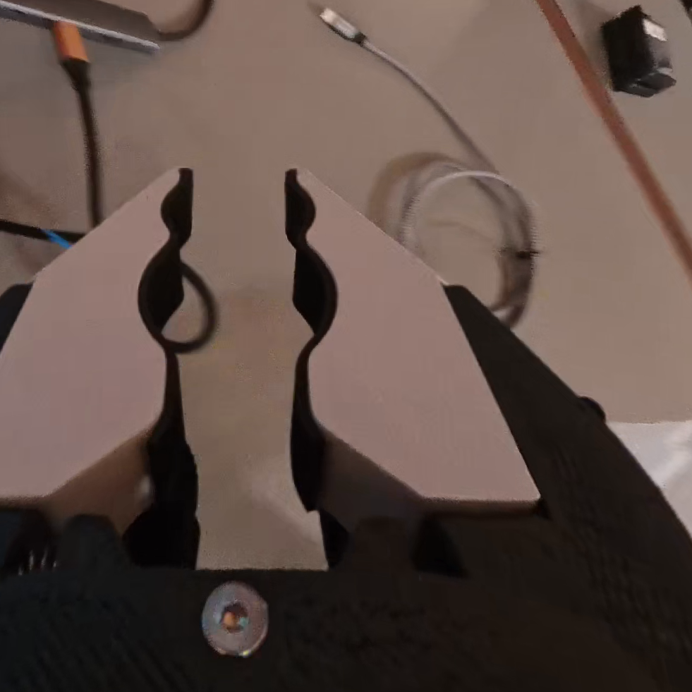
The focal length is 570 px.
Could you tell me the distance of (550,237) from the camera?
39.0 cm

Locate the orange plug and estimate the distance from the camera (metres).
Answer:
(70,46), 0.187 metres

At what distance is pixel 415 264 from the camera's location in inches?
4.07

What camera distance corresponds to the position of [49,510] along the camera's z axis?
0.208 ft

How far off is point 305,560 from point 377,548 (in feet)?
0.762

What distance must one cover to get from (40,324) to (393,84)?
11.86 inches

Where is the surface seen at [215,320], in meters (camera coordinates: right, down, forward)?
(-0.063, -0.013, 0.262)

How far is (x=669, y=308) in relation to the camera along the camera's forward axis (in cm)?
44.8

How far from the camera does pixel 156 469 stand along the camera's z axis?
75 mm

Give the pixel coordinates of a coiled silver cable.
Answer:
(465, 228)

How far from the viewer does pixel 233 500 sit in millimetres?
266

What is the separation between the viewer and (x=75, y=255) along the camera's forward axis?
9.4 cm

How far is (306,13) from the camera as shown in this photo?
29.7cm

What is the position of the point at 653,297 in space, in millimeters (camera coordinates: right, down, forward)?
(204, -41, 439)
